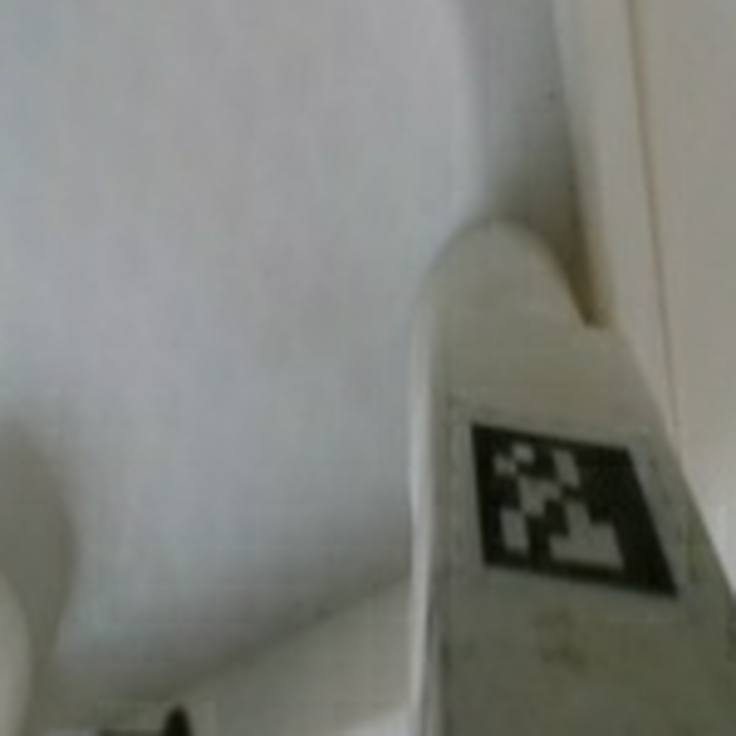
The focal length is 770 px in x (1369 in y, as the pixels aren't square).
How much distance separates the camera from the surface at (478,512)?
From the viewpoint of this photo, the surface at (478,512) is 0.083 m away.

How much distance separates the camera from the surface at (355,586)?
From the viewpoint of this photo, the surface at (355,586) is 0.155 m away.

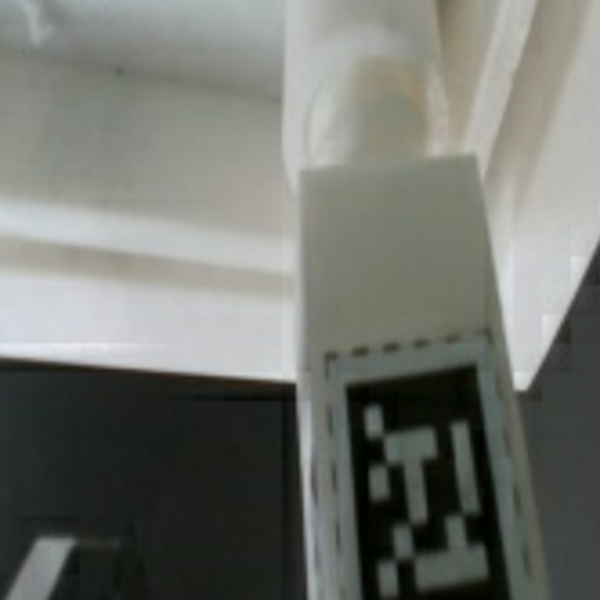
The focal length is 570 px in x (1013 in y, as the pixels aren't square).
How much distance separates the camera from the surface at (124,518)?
From the viewpoint of this photo, the surface at (124,518) is 0.256 m away.

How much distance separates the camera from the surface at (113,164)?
From the viewpoint of this photo, the surface at (113,164) is 0.124 m away.

